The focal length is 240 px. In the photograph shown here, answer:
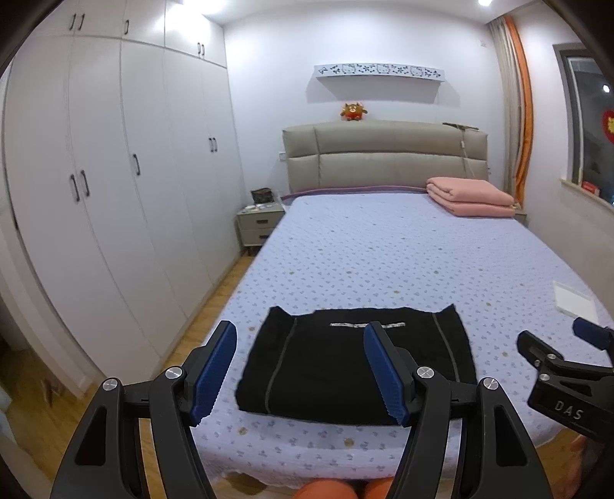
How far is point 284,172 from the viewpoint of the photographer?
2.261m

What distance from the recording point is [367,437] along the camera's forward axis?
1.159 feet

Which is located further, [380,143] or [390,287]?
[380,143]

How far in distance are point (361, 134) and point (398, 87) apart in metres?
0.662

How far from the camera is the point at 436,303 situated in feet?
2.211

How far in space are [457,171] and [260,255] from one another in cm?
179.4

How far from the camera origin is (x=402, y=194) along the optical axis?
5.933ft

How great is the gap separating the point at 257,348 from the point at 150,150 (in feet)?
4.244

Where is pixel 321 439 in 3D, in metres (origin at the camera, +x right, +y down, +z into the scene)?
(0.031, 0.380, 0.363)

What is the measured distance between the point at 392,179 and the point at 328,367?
68.03 inches

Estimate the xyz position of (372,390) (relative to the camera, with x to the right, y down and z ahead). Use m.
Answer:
(0.137, 0.291, 0.416)

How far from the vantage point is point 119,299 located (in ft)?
2.983

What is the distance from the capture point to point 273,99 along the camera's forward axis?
1942 mm

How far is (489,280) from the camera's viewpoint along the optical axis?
2.384ft

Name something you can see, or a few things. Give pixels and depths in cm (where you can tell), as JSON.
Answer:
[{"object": "folded pink blanket", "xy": [468, 198], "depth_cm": 128.3}, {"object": "black garment", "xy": [357, 361]}, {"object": "bed", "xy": [403, 260], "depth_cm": 92.9}, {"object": "nightstand", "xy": [259, 222], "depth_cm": 214.7}]

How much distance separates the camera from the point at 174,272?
1.369 m

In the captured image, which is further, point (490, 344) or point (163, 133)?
point (163, 133)

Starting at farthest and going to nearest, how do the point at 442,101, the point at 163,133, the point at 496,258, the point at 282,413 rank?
the point at 442,101
the point at 163,133
the point at 496,258
the point at 282,413
